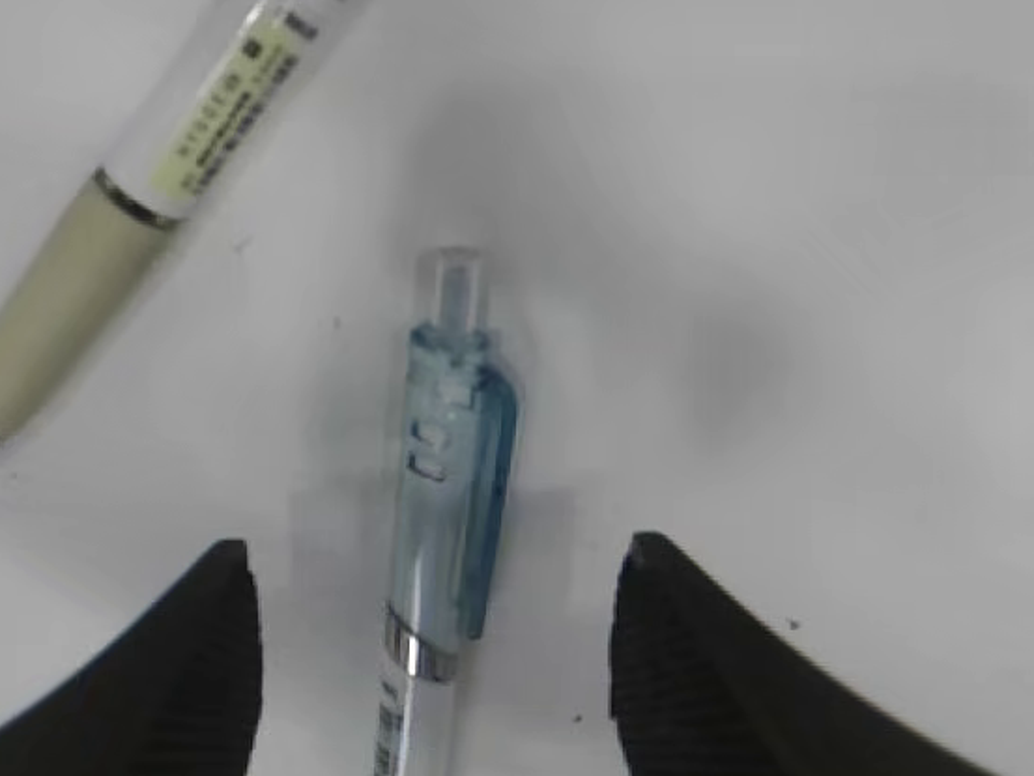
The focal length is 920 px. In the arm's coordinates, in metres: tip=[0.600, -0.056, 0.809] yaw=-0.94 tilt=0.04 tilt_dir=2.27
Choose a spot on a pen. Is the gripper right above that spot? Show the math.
Pen: pixel (255, 42)
Spot straight below the gripper: (431, 533)
Gap right in the picture ~ -0.021 m
Gap up in the picture ~ 0.063 m
Picture right, in the arm's axes = (cos(yaw), sin(yaw)) = (cos(-0.94), sin(-0.94)) = (0.590, -0.808)
Picture up, in the arm's axes = (-sin(yaw), cos(yaw)) = (0.808, 0.590)
Move = gap right * picture right + gap up * picture up = -0.021 * (0.590, -0.808) + 0.063 * (0.808, 0.590) = (0.039, 0.054) m
Target = tip + move = (0.600, -0.056) + (0.039, 0.054) = (0.639, -0.002) m
Distance to move = sqrt(0.039**2 + 0.054**2) = 0.067 m
Lined up (within 0.02 m)? 0.067 >= 0.02, so no
